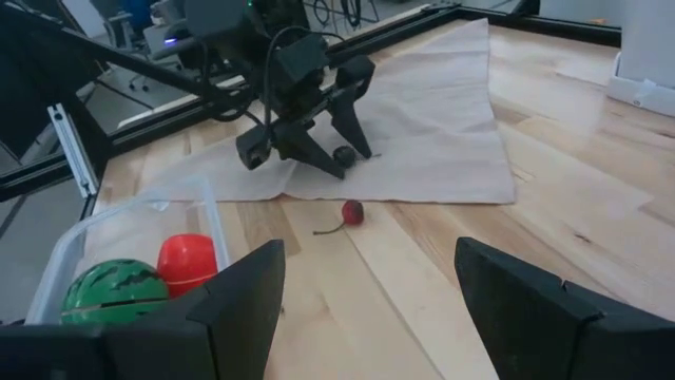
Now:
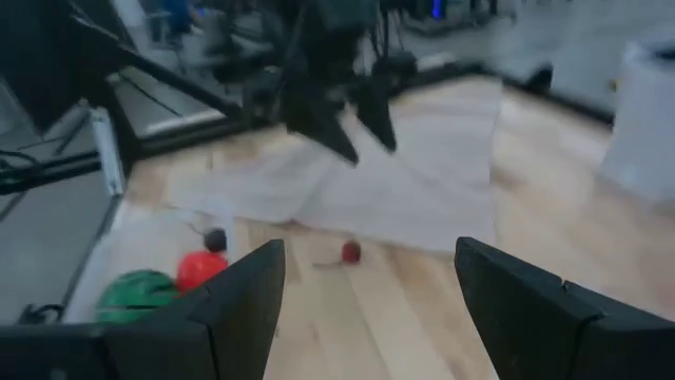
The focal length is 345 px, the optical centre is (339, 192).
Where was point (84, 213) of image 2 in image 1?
[57, 220]
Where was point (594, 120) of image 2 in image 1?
[594, 43]
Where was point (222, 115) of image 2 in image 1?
[194, 98]
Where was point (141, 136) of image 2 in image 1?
[111, 133]
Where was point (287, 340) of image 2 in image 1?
[294, 317]
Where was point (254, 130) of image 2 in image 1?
[231, 109]
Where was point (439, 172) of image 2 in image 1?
[435, 119]
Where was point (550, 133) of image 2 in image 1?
[547, 63]
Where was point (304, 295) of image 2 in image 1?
[306, 266]
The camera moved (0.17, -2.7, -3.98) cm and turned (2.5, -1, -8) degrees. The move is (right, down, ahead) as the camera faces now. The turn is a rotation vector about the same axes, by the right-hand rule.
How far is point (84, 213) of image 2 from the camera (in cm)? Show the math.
Match in image 1: (57, 220)
Lens distortion: small
Without the rotation = (57, 220) rotated by (-2.5, 1, 8) degrees = (64, 196)
Disparity in x = 64 − 84 = -20 px
Pixels from centre = 64 − 339 = -275 px
Depth = (focal length × move right − pixels from centre × move ahead) ÷ disparity = (345 × 0.17 − (-275) × (-3.98)) ÷ (-20) = (58.65 − 1094.5) ÷ (-20) = -1035.85 ÷ (-20) = 51.8 cm
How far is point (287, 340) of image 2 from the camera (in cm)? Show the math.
Match in image 1: (294, 317)
Lens distortion: small
Without the rotation = (294, 317) rotated by (-2.5, 1, 8) degrees = (281, 327)
Disparity in y = 327 − 340 = -13 px
Pixels from centre = 327 − 192 = 135 px
Depth = (focal length × move down − pixels from centre × move ahead) ÷ disparity = (345 × (-2.7) − 135 × (-3.98)) ÷ (-13) = (-931.5 − (-537.3)) ÷ (-13) = -394.2 ÷ (-13) = 30.3 cm
